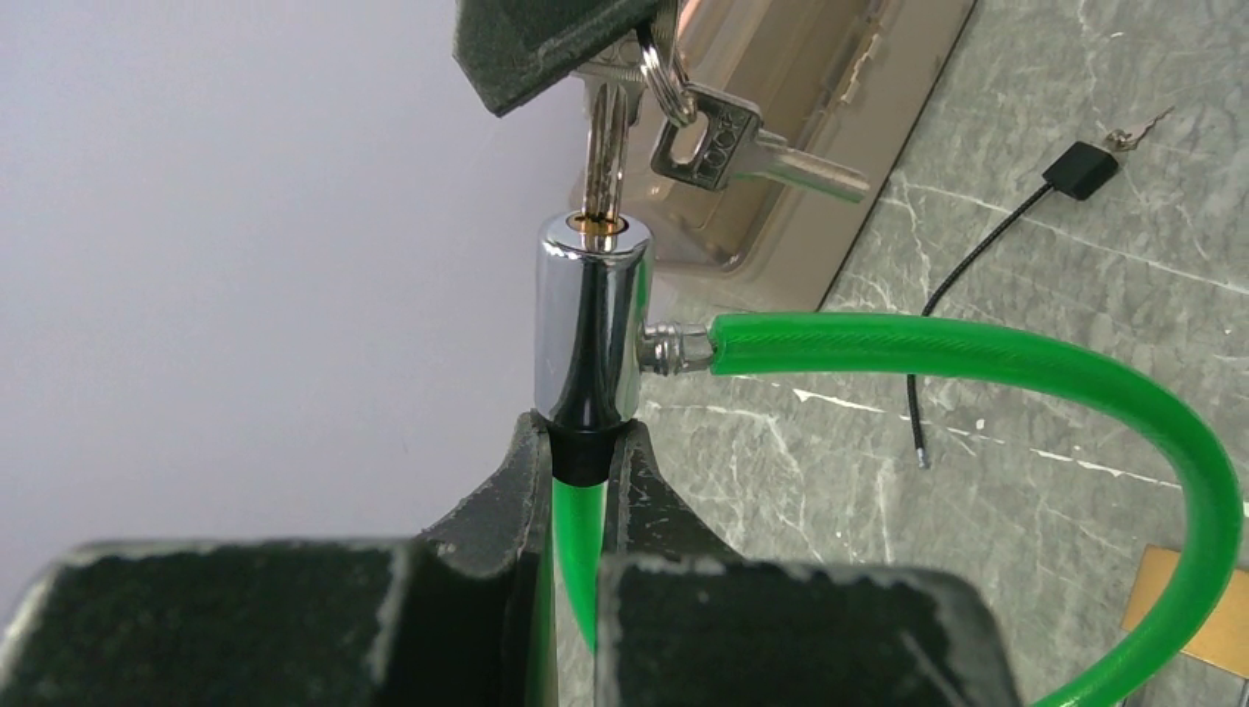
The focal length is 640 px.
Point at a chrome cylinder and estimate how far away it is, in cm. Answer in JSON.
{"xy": [591, 265], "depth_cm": 10.9}
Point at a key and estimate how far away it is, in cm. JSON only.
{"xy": [740, 150], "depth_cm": 11.6}
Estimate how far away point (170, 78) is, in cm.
56.1
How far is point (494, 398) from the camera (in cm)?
74.0
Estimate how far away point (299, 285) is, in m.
0.633
